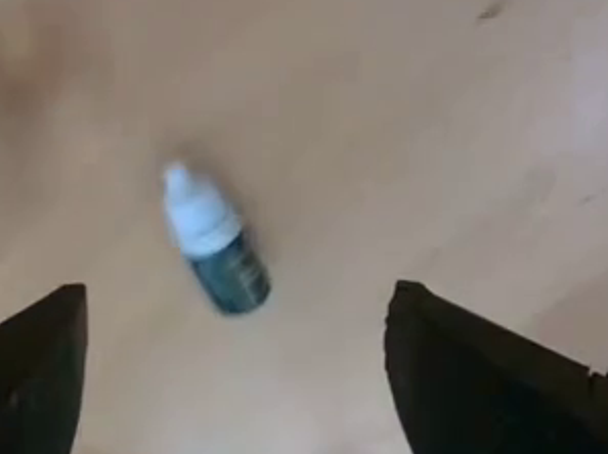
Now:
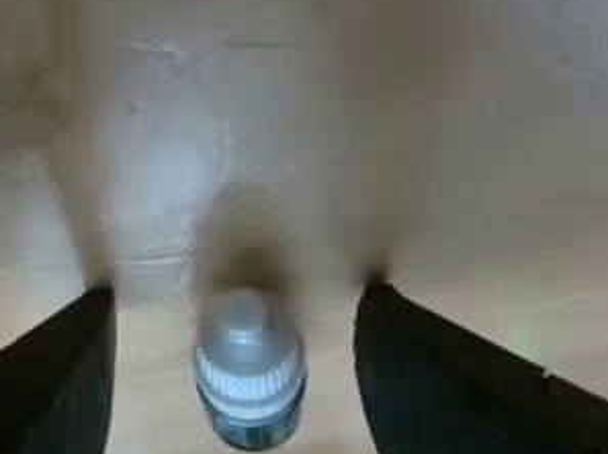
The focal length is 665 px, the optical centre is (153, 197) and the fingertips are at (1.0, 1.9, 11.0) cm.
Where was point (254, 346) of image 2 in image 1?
[176, 182]
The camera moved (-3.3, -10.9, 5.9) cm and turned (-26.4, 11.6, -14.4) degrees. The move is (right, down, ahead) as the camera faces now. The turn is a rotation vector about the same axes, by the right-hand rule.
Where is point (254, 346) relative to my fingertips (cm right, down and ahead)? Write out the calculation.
In image 1: (176, 182)
Lens distortion: small
Without the rotation = (176, 182) rotated by (26.4, -11.6, 14.4) degrees = (80, -163)
Parallax in y = -163 - 346 = -509 px
Pixels from centre = -163 - 197 = -360 px
Depth = (focal length * move down - pixels from centre * move ahead) / parallax = (665 * (-10.9) - (-360) * 5.9) / (-509) = (-7248.5 - (-2124)) / (-509) = -5124.5 / (-509) = 10.1 cm
Right of the camera = (x - centre x) * depth / focal length = (254 - 153) * 10.1 / 665 = 1.5 cm
Down from the camera = (y - centre y) * depth / focal length = (346 - 197) * 10.1 / 665 = 2.3 cm
Offset = (right, down, depth) - fingertips = (1.5, 2.3, 10.1) - (1.0, 1.9, 11.0) = (0.5, 0.4, -0.9) cm
Would closing now pinch that exact spot? yes
